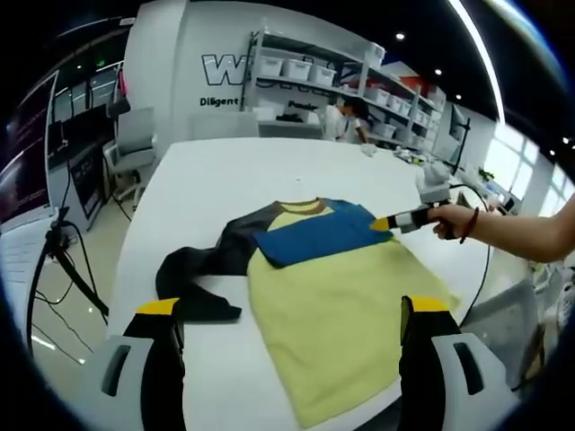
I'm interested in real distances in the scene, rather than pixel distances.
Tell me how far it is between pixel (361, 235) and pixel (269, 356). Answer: 30.8 cm.
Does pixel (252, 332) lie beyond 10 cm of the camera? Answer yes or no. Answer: Yes.
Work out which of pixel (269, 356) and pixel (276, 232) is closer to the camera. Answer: Pixel (269, 356).
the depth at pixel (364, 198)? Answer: 56.4 cm.
